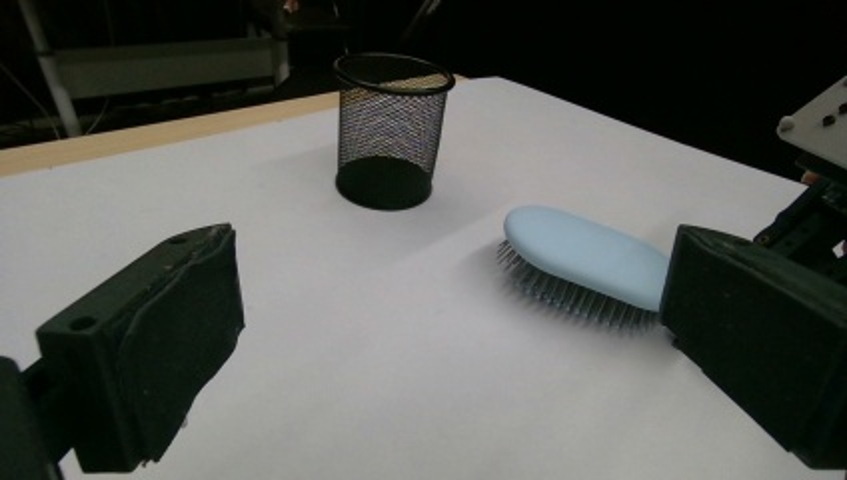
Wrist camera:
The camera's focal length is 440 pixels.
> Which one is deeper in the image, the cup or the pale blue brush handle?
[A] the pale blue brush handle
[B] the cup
B
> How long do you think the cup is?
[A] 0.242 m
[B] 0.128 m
B
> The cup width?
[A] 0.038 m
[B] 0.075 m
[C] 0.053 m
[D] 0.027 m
B
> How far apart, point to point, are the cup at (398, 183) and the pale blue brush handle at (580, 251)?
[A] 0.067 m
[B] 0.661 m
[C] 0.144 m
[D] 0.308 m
C
